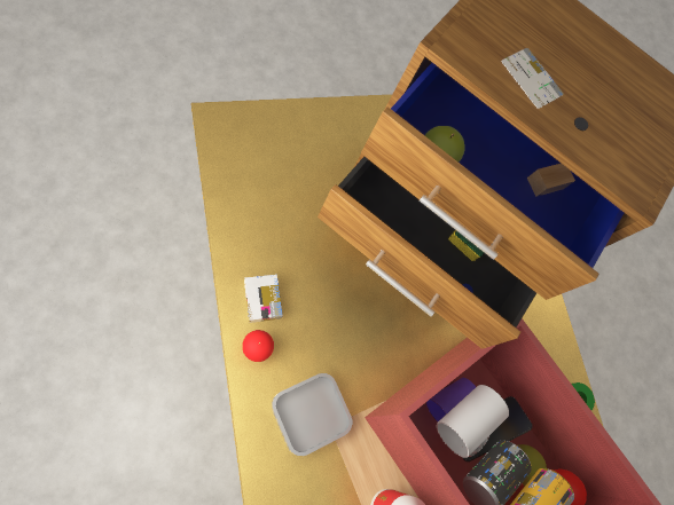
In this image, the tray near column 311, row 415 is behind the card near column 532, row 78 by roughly 319 millimeters.
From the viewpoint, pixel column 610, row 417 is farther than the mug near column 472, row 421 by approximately 1276 millimeters.
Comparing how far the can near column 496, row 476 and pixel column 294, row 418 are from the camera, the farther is pixel column 294, row 418.
